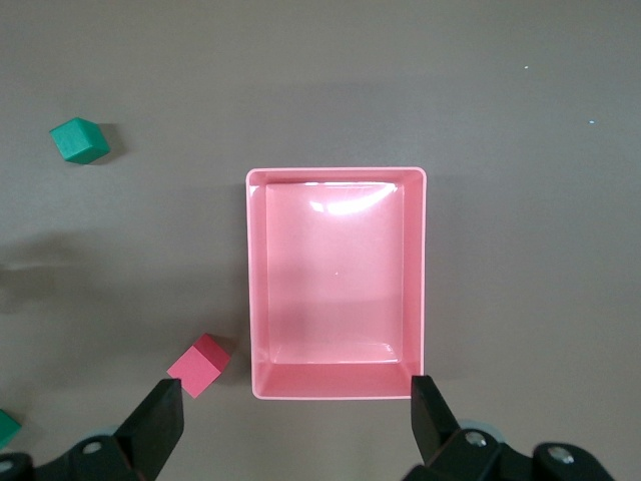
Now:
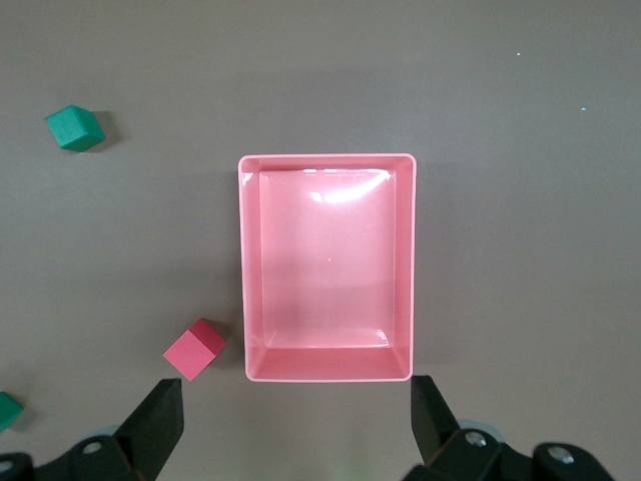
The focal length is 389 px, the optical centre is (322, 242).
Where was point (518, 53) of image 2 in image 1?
[526, 66]
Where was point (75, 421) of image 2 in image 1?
[75, 440]
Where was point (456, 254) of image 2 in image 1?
[465, 267]
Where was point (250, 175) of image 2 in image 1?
[257, 188]
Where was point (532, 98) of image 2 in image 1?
[540, 111]
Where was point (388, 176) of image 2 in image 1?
[395, 189]
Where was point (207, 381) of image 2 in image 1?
[211, 398]
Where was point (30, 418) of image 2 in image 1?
[28, 436]
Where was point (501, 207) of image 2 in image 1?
[510, 220]
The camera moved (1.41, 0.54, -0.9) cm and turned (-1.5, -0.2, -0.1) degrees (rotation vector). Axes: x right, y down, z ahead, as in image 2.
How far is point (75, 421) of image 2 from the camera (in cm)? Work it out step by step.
Same point in image 1: (75, 440)
Lens distortion: small
With the camera's turn undone = (75, 440) rotated by (1.5, 0.2, 0.1) degrees = (80, 427)
Shift in y = 427 - 421 = 6 px, too small to triangulate
Estimated depth ≈ 67.9 cm
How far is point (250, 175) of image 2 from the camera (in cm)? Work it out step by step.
Same point in image 1: (257, 188)
Lens distortion: small
With the camera's turn undone = (257, 188) rotated by (1.5, 0.2, 0.1) degrees = (258, 178)
Shift in x = 258 - 250 = 8 px, too small to triangulate
Estimated depth ≈ 57.2 cm
